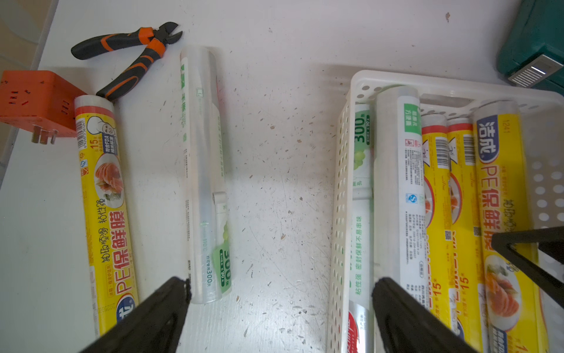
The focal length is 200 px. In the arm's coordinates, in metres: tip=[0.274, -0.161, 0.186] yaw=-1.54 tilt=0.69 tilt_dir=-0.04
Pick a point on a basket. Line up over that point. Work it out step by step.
Basket: at (453, 98)
Where the gripper would land: (273, 244)
Offset right in the picture ≈ 0.215 m
Offset up in the picture ≈ 0.164 m
Picture right, in the arm's axes = (cos(yaw), sin(yaw)) = (cos(-1.54), sin(-1.54)) = (0.031, -1.000)
Picture up, in the arm's axes = (-sin(yaw), cos(yaw)) = (1.000, 0.031)
Move = offset right × picture right + offset up × picture up = 0.215 × (0.031, -1.000) + 0.164 × (1.000, 0.031) = (0.171, -0.210) m
New position = tip + move = (0.274, -0.161) + (0.171, -0.210) = (0.445, -0.371) m
Length of the move = √(0.171² + (-0.210)²) = 0.271 m
Lined up already (within 0.02 m)? 0.271 ≥ 0.02, so no
